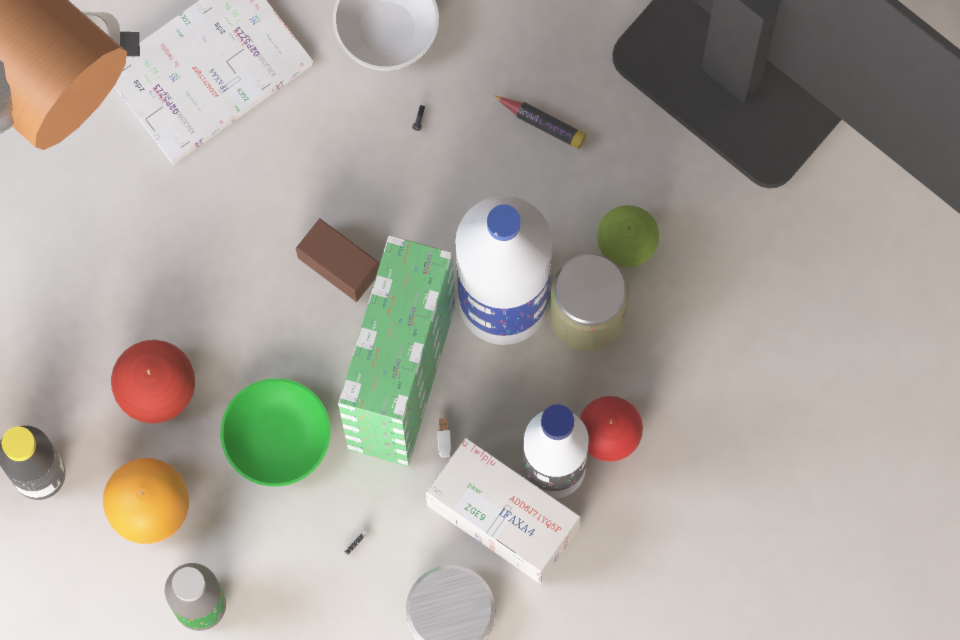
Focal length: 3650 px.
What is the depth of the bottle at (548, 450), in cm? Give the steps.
Actual size ≈ 5.7 cm
Endpoints: (524, 449), (586, 452)
Apparent size = √((586 - 524)² + (452 - 449)²) = 62 px
Distance = focal length × actual size / apparent size = 3650 × 5.7 / 62 = 335.6 cm
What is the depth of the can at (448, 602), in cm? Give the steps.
Actual size ≈ 8.3 cm
Endpoints: (406, 602), (494, 602)
Apparent size = 494 - 406 = 88 px
Distance = focal length × actual size / apparent size = 3650 × 8.3 / 88 = 344.3 cm
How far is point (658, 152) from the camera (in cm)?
359.3
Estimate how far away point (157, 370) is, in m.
3.472
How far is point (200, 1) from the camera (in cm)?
361.7
